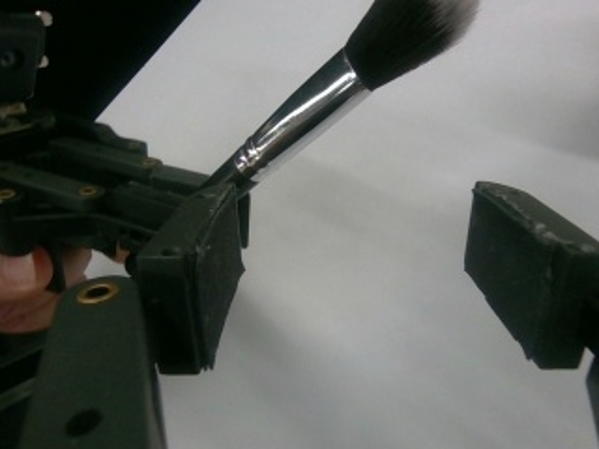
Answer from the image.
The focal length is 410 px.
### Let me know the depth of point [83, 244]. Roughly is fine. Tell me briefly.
Seen from the camera, point [83, 244] lies at a depth of 14 cm.

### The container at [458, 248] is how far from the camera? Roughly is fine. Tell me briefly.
This photo doesn't show any container.

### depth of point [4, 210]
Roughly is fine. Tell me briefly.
The camera sees point [4, 210] at a depth of 12 cm.

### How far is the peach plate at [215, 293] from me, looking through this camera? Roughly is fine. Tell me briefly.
I don't see a peach plate.

